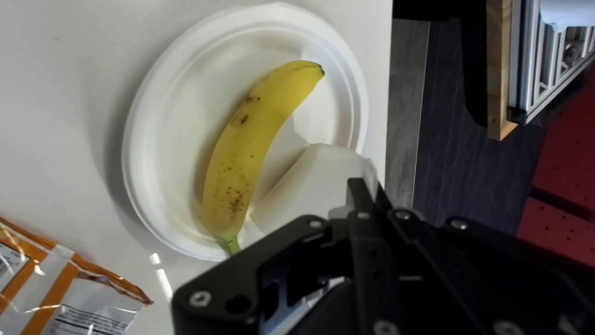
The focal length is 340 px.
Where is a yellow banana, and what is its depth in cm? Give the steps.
Location: (246, 144)
Edges: (209, 234), (292, 61)
Span in the image = sqrt((292 - 209)**2 + (234 - 61)**2) = 192 px
Real span ~ 15.9 cm
Depth = focal length * real span / span in the image = 340 * 15.9 / 192 = 28.2 cm
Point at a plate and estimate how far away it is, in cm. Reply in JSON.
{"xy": [132, 153], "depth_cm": 23.3}
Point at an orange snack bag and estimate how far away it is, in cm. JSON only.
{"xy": [70, 289], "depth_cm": 22.4}
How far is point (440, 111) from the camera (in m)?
1.894
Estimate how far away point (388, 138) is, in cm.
174.6
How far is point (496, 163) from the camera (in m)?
2.481
